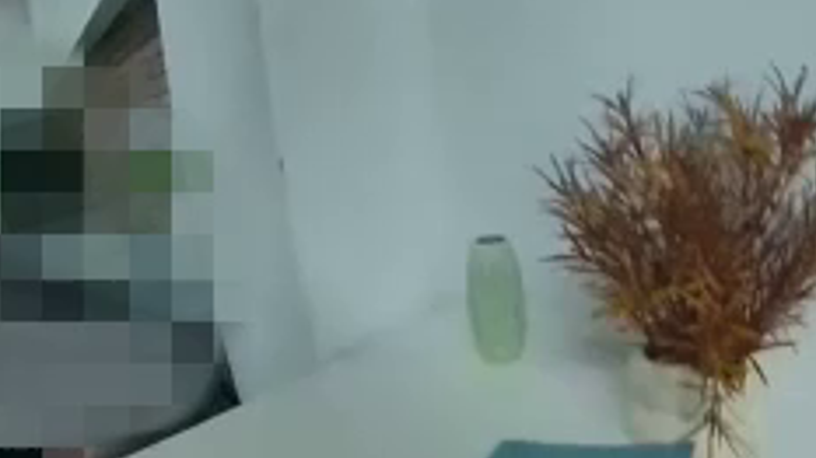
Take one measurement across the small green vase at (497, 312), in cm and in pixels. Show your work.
Real size: about 12.6 cm
Opposite edges: (497, 235), (497, 365)
Apparent size = 365 - 235 = 130 px
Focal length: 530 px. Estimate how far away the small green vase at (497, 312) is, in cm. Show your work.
Distance from the camera = focal length * real size / apparent size = 530 * 12.6 / 130 = 51.4 cm
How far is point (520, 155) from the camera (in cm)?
51.7
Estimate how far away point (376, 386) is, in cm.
48.8
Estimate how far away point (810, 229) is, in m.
0.272
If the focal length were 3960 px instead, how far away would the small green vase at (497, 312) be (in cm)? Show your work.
Distance from the camera = focal length * real size / apparent size = 3960 * 12.6 / 130 = 383.8 cm
